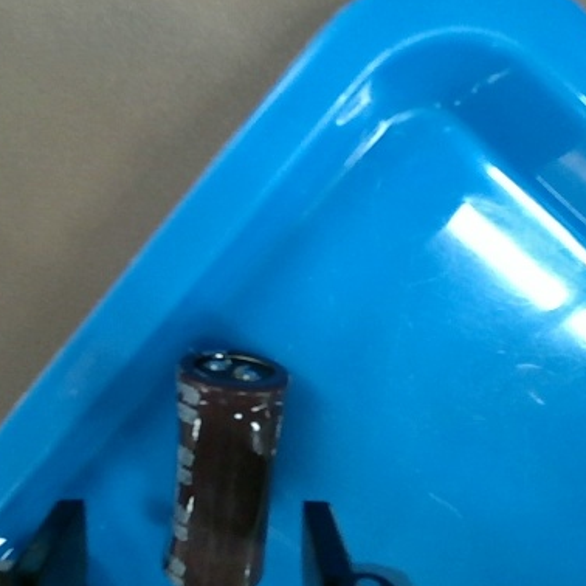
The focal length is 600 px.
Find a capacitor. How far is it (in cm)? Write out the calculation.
Position in the image: (228, 472)
Edges: (177, 470), (269, 483)
Apparent span = √((269 − 177)² + (483 − 470)²) = 93 px
Physical span ≈ 2.3 cm
Depth = focal length × physical span / apparent span = 600 × 2.3 / 93 = 14.8 cm
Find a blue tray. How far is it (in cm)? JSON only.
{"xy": [504, 410], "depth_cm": 16.6}
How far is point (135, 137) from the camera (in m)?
0.16
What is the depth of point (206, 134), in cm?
15.7
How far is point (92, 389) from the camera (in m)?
0.14
